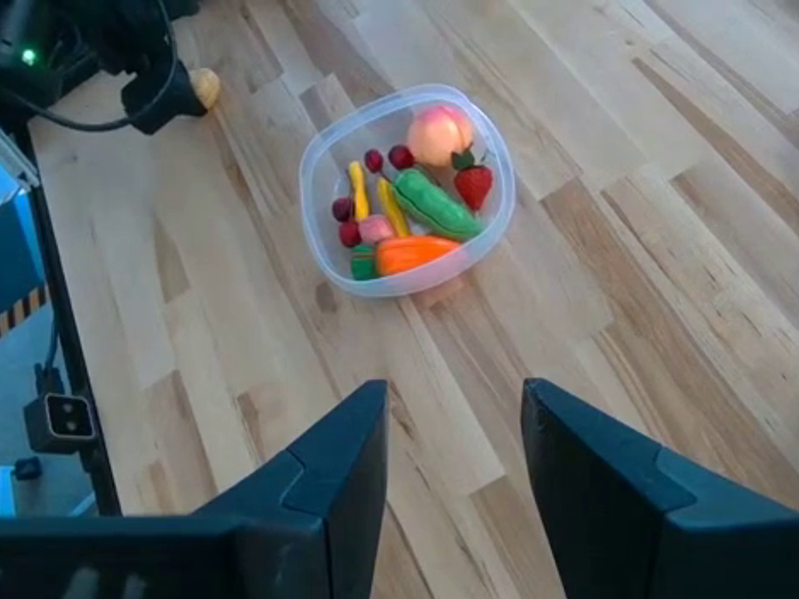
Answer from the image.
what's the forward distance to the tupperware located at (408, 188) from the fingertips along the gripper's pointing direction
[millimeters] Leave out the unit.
365
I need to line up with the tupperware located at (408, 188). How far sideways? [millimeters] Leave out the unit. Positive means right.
-12
